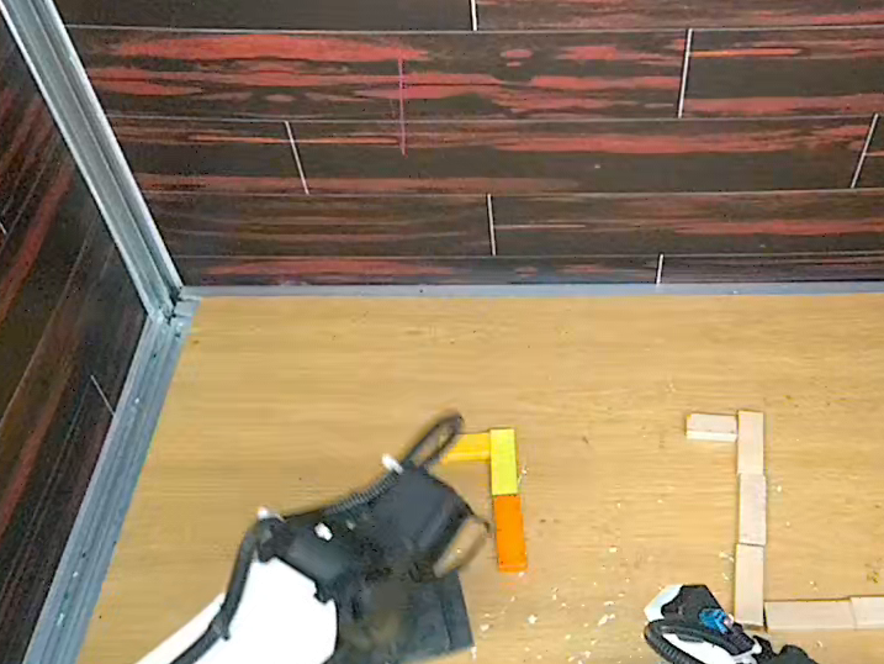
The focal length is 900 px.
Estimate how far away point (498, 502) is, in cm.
100.6
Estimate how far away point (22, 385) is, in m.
0.942
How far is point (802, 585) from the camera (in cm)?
95.3
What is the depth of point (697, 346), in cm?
116.0
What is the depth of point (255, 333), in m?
1.182
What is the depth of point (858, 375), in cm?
113.4
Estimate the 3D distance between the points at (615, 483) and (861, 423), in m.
0.312
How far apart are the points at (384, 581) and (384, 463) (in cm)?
11.8
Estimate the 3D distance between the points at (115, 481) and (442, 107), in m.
0.583
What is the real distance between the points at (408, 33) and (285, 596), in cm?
65.0
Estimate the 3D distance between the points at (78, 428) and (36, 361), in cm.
11.6
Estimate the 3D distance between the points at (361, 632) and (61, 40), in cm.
76.0
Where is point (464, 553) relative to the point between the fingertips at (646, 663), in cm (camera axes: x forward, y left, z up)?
-5.2, 14.5, 10.0
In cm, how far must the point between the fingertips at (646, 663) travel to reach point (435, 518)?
22.7
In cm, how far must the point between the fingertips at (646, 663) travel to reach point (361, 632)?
26.7
